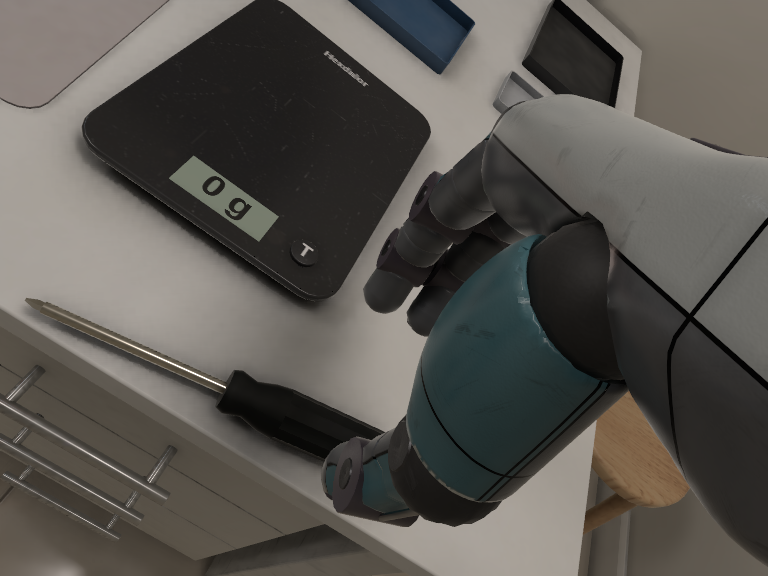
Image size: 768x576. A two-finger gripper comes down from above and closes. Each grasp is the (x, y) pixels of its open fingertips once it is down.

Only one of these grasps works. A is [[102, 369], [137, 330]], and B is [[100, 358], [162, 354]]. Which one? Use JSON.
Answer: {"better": "A", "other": "finger_hits_object"}

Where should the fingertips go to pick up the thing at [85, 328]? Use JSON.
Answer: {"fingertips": [[113, 379], [143, 330]]}

